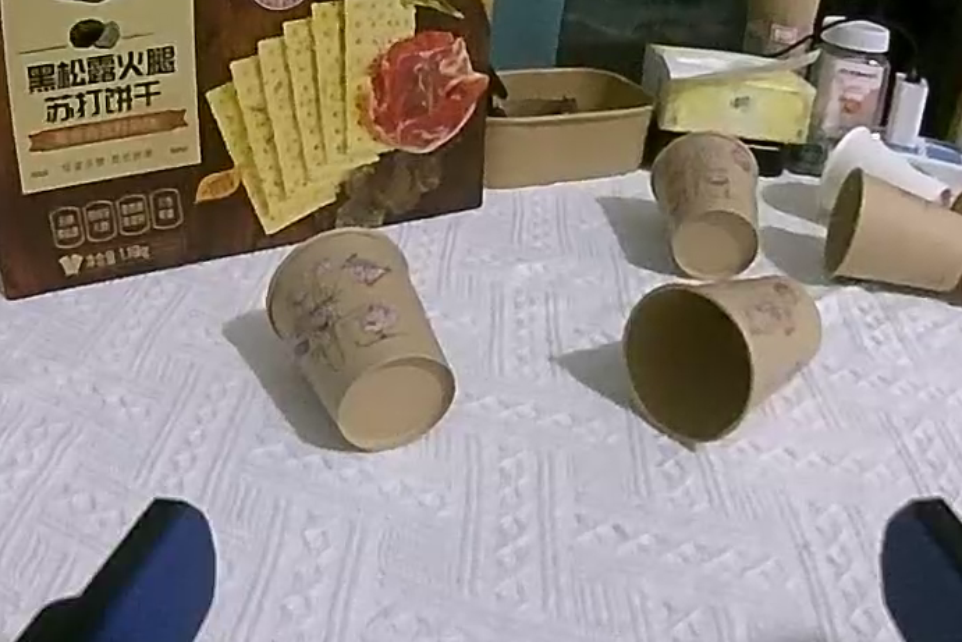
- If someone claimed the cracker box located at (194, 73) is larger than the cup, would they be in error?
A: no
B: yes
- A
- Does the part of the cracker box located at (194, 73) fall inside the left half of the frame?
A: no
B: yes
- B
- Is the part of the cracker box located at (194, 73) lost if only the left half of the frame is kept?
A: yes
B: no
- B
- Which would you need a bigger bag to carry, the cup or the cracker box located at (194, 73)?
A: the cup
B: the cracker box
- B
